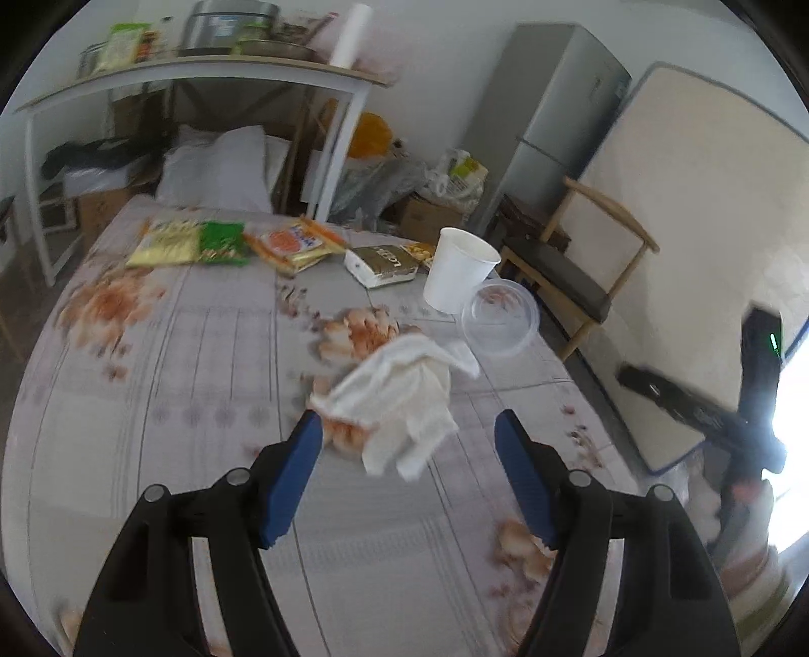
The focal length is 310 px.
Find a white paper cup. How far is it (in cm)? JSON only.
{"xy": [460, 276], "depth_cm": 33.0}
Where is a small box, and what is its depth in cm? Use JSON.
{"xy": [385, 263], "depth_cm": 34.3}
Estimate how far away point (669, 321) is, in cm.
97.4
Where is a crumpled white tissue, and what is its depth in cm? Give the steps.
Location: (400, 389)
Edges: (371, 354), (443, 440)
Span in pixels = sqrt((443 - 371)^2 + (440 - 354)^2) = 112 px
Actual span ≈ 8.2 cm
Depth = focal length * actual span / span in pixels = 310 * 8.2 / 112 = 22.7 cm
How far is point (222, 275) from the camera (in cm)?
27.6
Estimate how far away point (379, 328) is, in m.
0.304
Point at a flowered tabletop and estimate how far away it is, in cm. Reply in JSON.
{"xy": [167, 405], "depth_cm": 16.7}
